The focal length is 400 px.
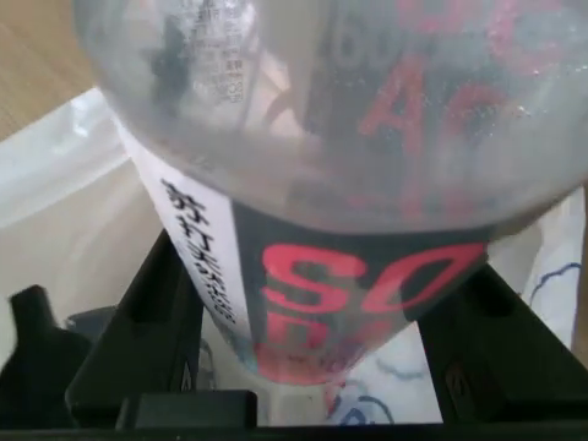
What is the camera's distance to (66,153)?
18.1cm

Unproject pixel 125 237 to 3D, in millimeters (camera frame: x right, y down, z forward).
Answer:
(-98, 10, 225)

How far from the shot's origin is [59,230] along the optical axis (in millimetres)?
196

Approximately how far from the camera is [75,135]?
18.1cm

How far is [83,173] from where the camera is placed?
0.19 m

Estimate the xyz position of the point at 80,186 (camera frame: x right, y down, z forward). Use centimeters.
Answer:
(-10.7, -1.7, 19.2)

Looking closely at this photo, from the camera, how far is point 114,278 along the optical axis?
8.77 inches

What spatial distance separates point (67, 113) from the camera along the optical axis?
17.7cm

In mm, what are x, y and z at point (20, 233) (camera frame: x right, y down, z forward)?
(-132, 6, 182)

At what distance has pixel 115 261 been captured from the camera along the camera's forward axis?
0.22 meters

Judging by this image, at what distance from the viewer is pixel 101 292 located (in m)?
0.22

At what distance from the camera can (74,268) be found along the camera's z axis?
0.689 ft
